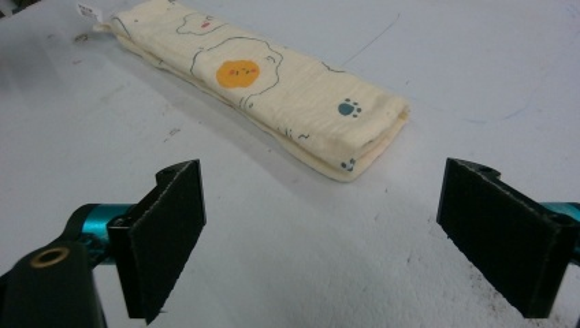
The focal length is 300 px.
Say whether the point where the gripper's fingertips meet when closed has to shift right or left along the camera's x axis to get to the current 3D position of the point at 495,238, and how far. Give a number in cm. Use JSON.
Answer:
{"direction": "right", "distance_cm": 4.5}

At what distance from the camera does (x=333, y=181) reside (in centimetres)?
18.6

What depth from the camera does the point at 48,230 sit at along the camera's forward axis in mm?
196

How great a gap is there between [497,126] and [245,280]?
18.4 centimetres

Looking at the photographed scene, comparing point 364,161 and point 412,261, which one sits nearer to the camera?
point 412,261

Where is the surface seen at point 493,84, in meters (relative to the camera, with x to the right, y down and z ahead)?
(0.148, -0.058, 0.215)

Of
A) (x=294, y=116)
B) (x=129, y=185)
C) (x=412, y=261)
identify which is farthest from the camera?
(x=129, y=185)

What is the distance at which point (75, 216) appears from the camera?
2.88 inches

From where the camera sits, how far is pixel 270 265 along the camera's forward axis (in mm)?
160

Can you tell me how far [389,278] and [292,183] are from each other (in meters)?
0.077

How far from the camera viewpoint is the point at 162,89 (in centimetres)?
26.9

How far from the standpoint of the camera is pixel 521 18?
0.254 m

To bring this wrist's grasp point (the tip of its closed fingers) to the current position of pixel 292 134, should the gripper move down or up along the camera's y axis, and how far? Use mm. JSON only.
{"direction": "up", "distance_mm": 24}

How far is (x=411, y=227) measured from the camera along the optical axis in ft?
0.528

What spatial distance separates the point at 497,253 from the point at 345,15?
0.280 m

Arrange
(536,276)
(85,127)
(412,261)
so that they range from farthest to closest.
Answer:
(85,127), (412,261), (536,276)

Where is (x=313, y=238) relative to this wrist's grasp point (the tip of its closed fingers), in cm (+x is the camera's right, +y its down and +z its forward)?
(0.5, 3.5, 5.3)

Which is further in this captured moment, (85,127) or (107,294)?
(85,127)

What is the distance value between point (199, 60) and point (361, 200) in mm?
163

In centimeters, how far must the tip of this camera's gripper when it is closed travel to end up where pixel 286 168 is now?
8.5

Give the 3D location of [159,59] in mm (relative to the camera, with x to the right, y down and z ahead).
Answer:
(-121, -97, 275)

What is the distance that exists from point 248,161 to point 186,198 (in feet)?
0.375

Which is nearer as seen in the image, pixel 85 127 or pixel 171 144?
pixel 171 144

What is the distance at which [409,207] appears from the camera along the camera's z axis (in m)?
0.168

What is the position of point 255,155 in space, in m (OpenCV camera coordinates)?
(-0.024, -0.006, 0.207)

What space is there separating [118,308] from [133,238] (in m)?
0.127

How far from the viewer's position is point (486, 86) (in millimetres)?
214
